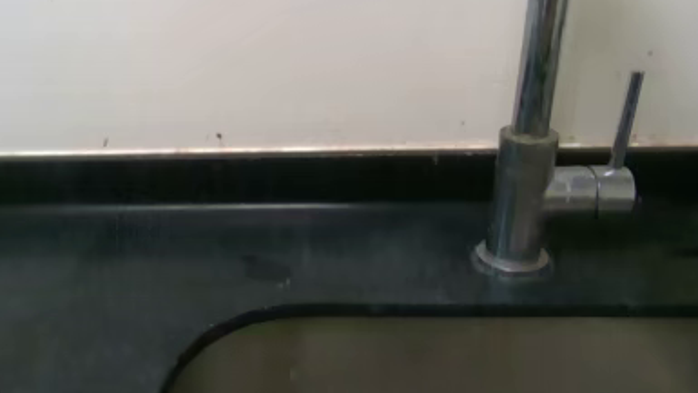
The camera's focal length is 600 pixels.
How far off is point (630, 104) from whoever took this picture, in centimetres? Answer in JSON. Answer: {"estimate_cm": 39.6}
